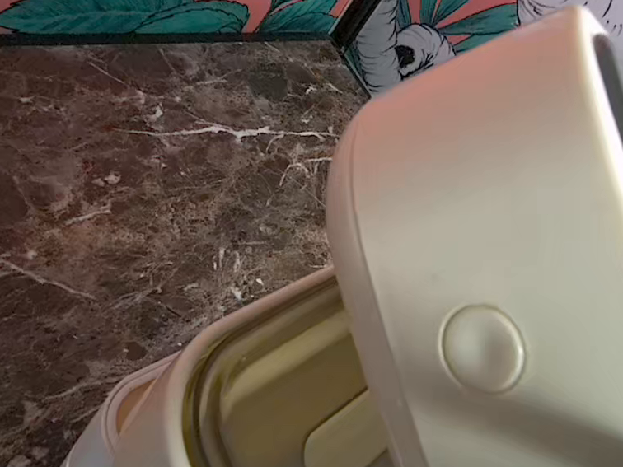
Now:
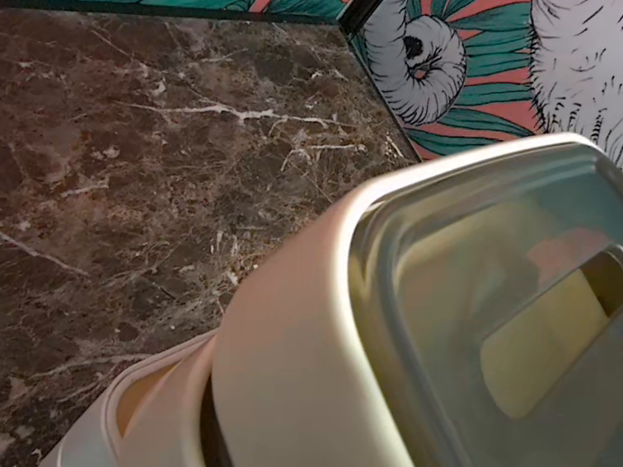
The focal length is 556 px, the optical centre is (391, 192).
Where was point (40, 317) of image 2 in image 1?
[50, 341]
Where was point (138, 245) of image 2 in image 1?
[142, 267]
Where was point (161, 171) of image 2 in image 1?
[161, 194]
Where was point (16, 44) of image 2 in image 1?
[16, 80]
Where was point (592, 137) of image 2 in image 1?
hidden
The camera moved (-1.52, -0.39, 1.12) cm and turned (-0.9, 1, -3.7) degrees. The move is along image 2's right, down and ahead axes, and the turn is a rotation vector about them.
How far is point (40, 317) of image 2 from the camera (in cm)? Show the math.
In image 1: (50, 341)
Lens distortion: small, but non-square pixels can throw off triangulation
Depth by eye ~ 42.7 cm
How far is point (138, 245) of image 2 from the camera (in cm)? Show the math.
In image 1: (142, 267)
Lens distortion: small
Corrected for the turn = (142, 267) rotated by (0.9, -1, 3.7) degrees = (127, 242)
Disparity in x = 127 - 138 = -11 px
Pixels from centre = 127 - 391 = -264 px
Depth = (focal length * move right - pixels from centre * move ahead) / disparity = (556 * (-1.52) - (-264) * 1.12) / (-11) = (-845.12 - (-295.68)) / (-11) = -549.44 / (-11) = 49.9 cm
